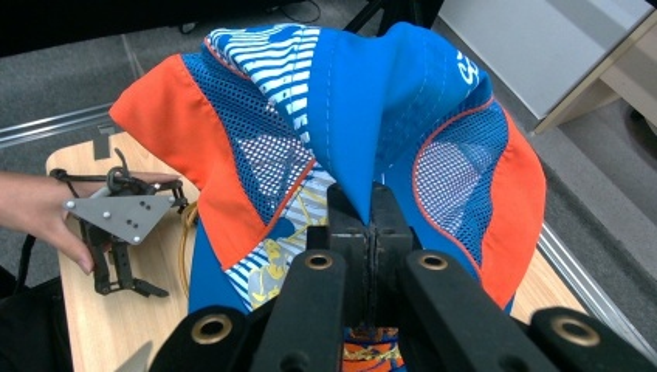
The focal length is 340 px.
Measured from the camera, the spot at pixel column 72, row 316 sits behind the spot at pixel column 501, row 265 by 25.4cm.
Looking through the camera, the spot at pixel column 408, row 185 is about 13.0cm away.
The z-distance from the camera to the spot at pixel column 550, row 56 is 126.9cm.
